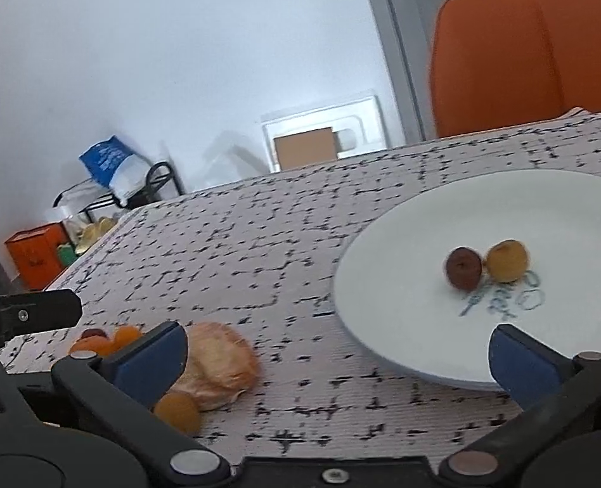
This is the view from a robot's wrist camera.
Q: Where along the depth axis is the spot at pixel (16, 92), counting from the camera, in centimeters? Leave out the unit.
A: 202.0
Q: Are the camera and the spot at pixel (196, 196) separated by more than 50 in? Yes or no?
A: No.
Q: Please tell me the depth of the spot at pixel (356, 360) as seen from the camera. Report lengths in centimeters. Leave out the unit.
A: 26.5
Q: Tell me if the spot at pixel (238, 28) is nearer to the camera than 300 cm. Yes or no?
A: Yes.
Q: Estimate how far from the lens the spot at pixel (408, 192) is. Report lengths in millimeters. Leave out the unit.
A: 427
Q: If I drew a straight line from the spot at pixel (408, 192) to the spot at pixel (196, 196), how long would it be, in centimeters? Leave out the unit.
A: 31.0
